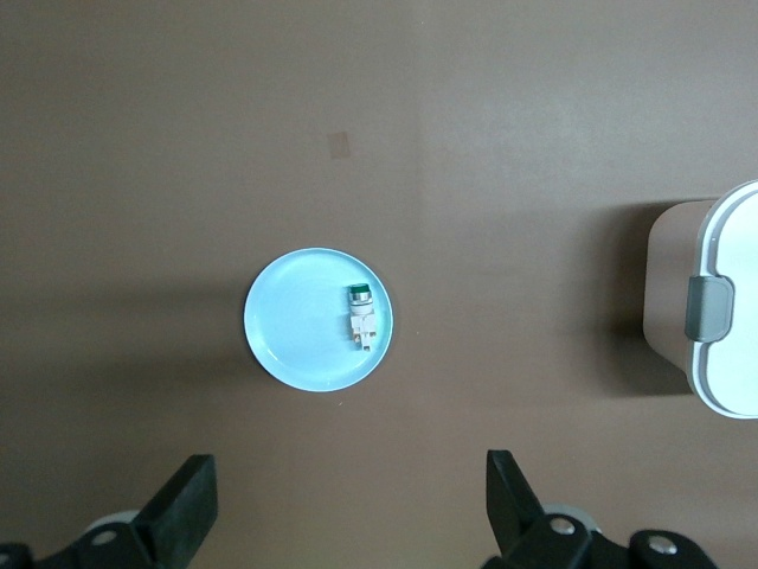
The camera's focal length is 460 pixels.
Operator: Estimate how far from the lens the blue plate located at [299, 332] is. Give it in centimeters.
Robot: 58.3 centimeters.
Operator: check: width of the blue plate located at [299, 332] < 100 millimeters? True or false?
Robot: False.
